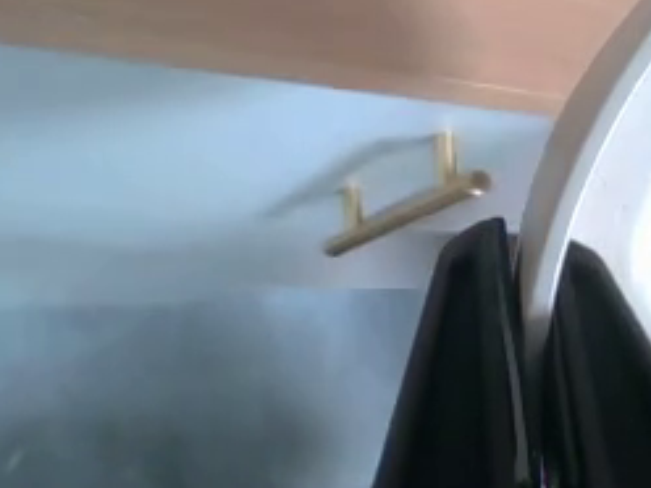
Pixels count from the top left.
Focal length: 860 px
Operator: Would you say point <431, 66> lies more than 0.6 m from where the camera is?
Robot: no
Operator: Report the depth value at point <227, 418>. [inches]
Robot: Depth: 38.9 in.
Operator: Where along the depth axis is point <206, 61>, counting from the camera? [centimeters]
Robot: Roughly 20.3 cm.
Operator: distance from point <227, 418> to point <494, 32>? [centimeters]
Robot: roughly 80.4 cm
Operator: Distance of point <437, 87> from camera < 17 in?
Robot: yes
